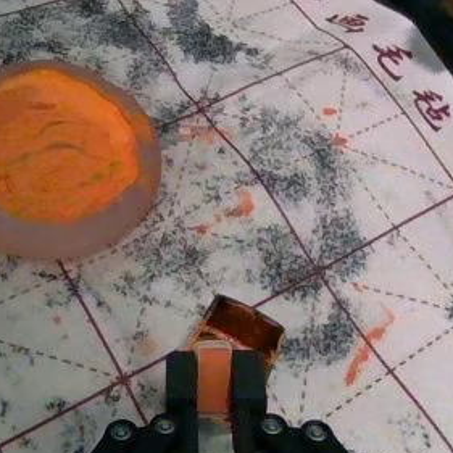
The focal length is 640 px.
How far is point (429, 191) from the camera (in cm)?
31.5
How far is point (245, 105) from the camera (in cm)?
32.3
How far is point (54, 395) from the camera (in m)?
0.23
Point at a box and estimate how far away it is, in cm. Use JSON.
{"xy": [252, 326], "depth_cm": 22.9}
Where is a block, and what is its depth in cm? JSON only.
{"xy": [213, 366], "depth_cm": 15.3}
